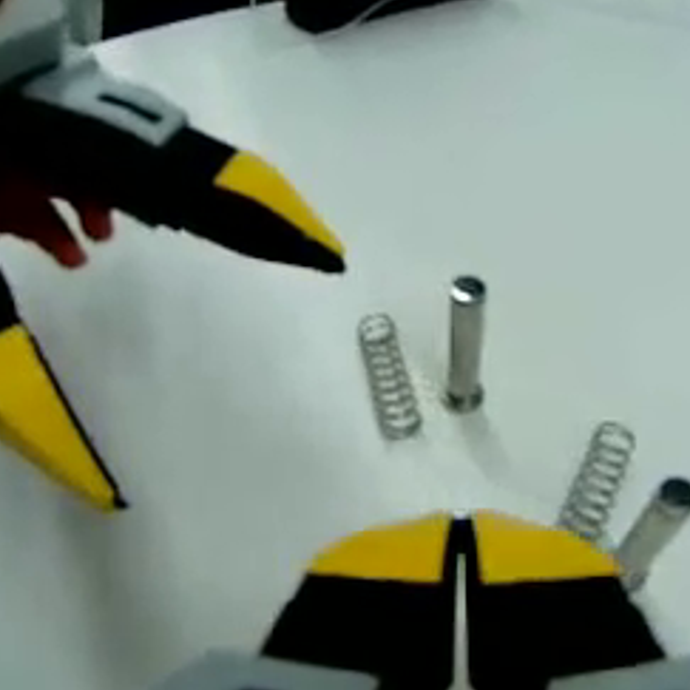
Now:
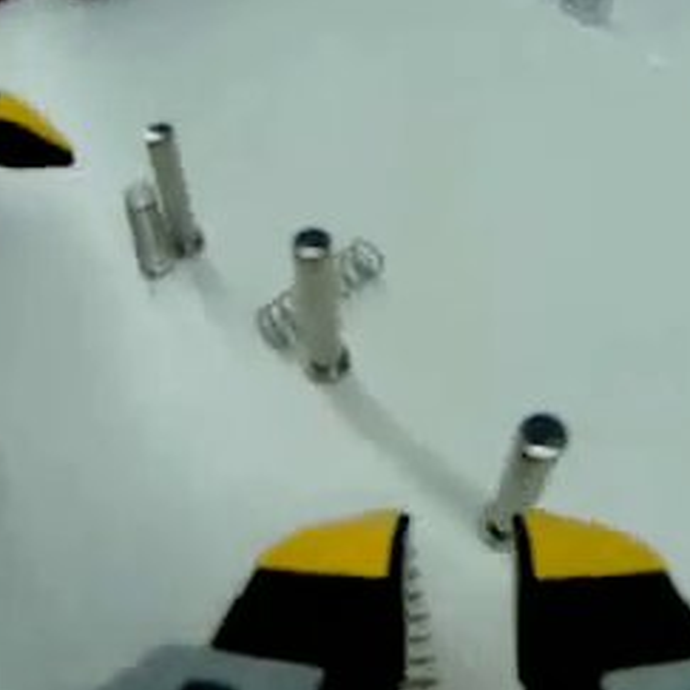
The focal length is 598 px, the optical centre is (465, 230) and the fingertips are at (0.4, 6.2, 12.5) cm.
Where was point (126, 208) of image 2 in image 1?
[359, 334]
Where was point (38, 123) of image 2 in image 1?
[294, 208]
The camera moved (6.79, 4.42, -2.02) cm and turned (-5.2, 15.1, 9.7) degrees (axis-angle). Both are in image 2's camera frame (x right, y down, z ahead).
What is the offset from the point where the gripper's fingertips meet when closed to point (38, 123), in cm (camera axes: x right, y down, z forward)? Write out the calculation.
Same point in image 1: (294, 208)
Lens distortion: too large to triangulate
Depth ~ 20.1 cm
Right of the camera ~ -17.9 cm
Down from the camera ~ -4.5 cm
Offset = (right, down, depth) - fingertips = (-17.9, -4.5, 20.1) - (0.4, 6.2, 12.5) = (-18.3, -10.7, 7.6) cm
Between the fingers? no
